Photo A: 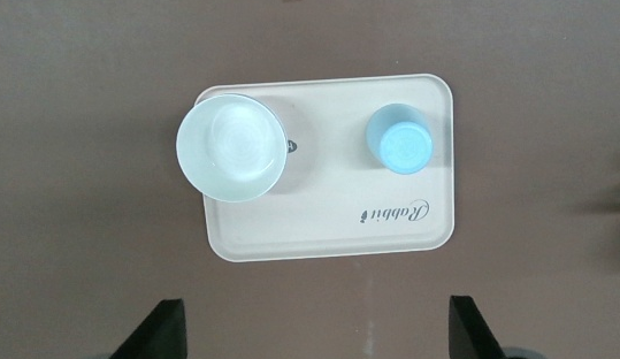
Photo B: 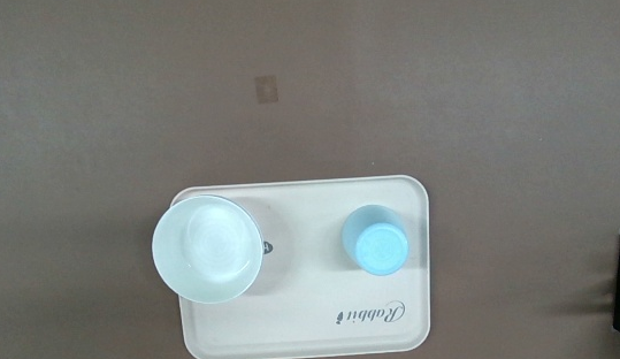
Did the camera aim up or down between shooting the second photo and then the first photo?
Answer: Down.
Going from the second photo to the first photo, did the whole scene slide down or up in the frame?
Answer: Up.
